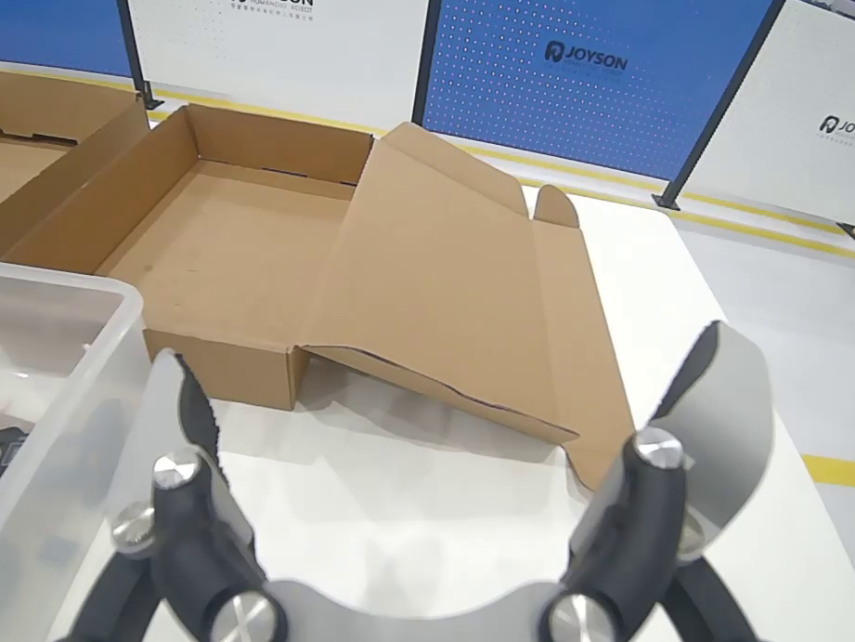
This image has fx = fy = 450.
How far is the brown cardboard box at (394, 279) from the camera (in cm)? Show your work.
Physical size ≈ 48.1 cm
Endpoints: (67, 201), (607, 331)
Apparent size = √((607 - 67)² + (331 - 201)²) = 555 px
Distance = focal length · physical size / apparent size = 450 · 48.1 / 555 = 39.0 cm
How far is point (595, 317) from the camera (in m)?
0.435
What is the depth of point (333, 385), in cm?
33.8
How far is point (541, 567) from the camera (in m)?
0.270
